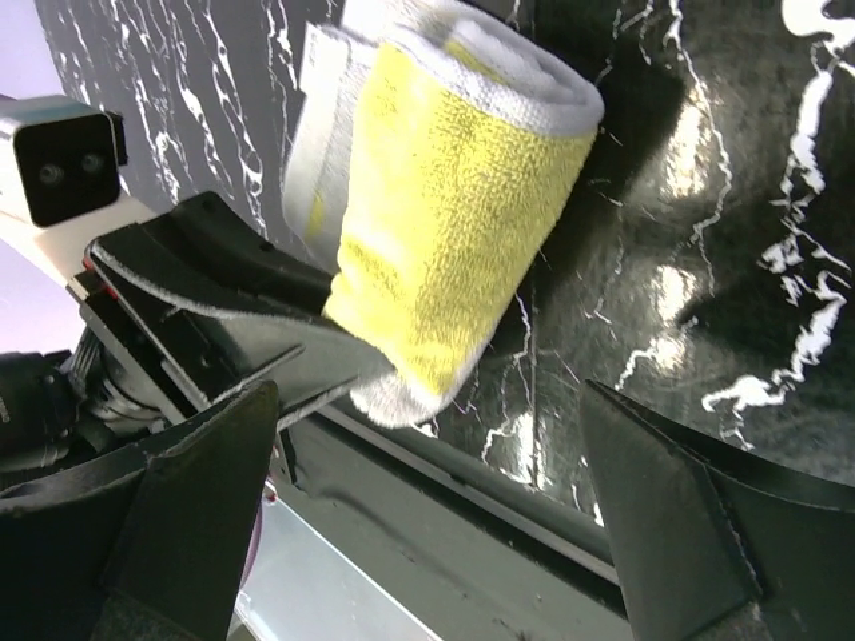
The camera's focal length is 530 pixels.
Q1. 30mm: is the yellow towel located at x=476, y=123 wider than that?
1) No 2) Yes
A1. 2) Yes

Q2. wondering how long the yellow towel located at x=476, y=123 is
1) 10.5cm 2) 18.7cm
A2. 1) 10.5cm

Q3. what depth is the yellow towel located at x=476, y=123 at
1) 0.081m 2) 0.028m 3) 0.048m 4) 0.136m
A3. 4) 0.136m

